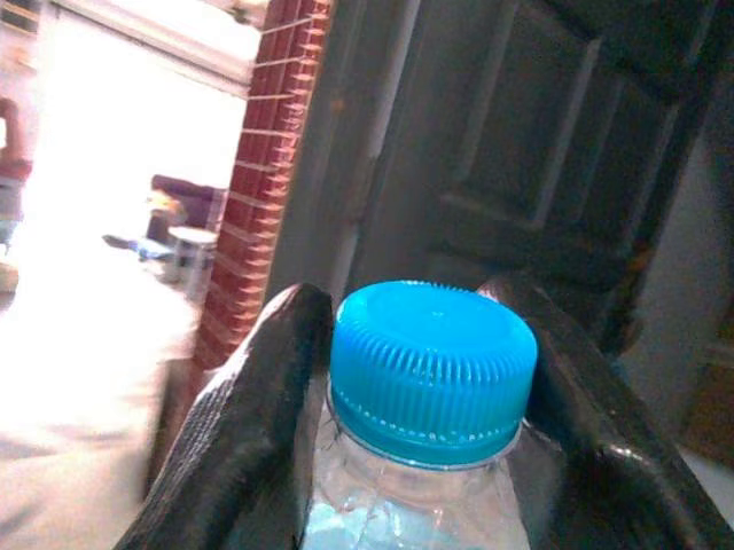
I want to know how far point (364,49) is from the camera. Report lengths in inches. approximately 23.8 in
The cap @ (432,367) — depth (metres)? approximately 0.062 m
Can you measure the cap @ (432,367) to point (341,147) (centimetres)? approximately 60.1 cm
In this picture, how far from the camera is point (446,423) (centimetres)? approximately 6.2 cm
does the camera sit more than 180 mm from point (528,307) no
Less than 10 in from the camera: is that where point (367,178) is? no
